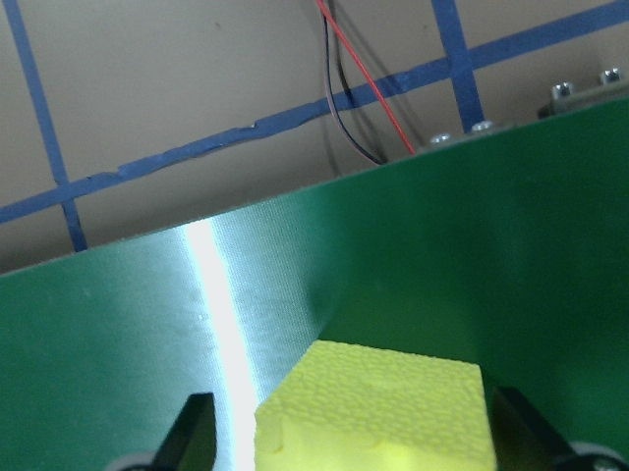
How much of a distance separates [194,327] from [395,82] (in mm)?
146

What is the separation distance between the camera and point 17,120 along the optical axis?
27.8cm

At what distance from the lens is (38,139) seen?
27.5 cm

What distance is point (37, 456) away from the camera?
21.1cm

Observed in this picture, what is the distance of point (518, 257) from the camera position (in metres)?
0.15

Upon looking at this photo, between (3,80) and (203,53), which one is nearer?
(203,53)

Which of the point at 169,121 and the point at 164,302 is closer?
the point at 164,302

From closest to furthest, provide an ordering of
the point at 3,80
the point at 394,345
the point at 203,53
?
the point at 394,345
the point at 203,53
the point at 3,80

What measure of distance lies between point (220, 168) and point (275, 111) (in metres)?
0.04

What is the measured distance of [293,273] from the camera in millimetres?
170

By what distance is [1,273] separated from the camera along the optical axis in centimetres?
29.6

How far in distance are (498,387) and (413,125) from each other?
12.8 cm

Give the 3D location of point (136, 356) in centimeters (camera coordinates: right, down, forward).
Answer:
(-7.7, 5.1, 19.1)

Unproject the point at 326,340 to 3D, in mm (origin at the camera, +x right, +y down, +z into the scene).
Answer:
(3, 39, 170)

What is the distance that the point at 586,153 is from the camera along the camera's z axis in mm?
141

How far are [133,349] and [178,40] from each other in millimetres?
163

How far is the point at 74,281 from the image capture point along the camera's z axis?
19.4 centimetres

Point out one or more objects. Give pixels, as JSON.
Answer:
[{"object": "block", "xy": [384, 401]}]
